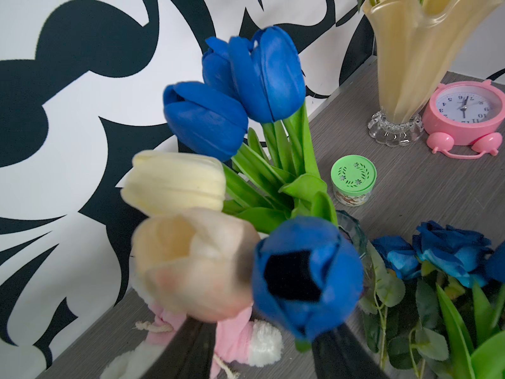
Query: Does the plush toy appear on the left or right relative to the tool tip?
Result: left
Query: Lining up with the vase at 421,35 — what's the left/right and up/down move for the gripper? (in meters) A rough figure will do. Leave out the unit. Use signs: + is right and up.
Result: [0.18, 0.12]
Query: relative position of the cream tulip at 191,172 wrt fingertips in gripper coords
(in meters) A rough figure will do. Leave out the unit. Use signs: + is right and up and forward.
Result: [-0.03, 0.05, 0.02]
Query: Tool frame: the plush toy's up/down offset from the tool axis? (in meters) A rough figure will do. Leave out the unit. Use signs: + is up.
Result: -0.20
